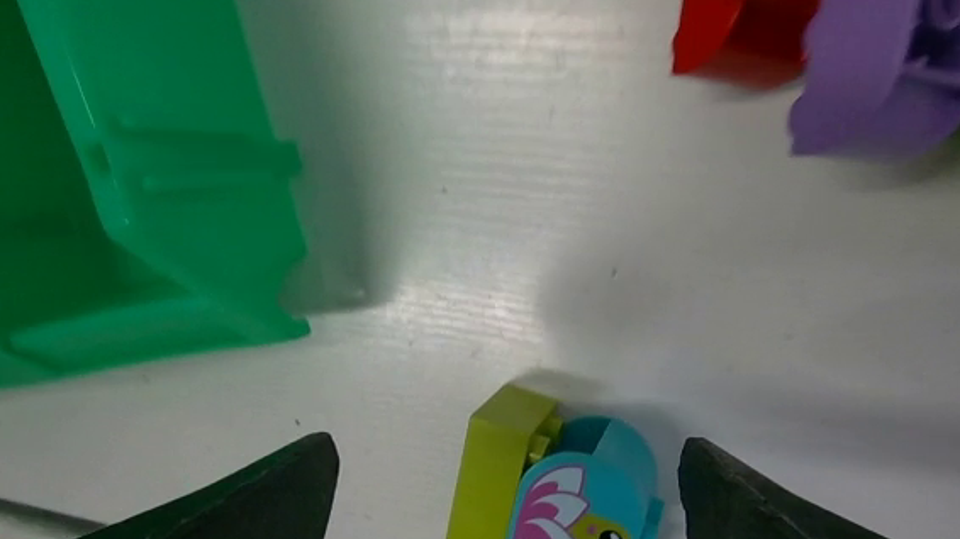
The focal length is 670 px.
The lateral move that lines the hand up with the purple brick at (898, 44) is 0.072 m right.
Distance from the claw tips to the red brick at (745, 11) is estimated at 0.111 m.
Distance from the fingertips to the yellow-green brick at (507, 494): 0.055 m.
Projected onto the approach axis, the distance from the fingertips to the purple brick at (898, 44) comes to 0.041 m.
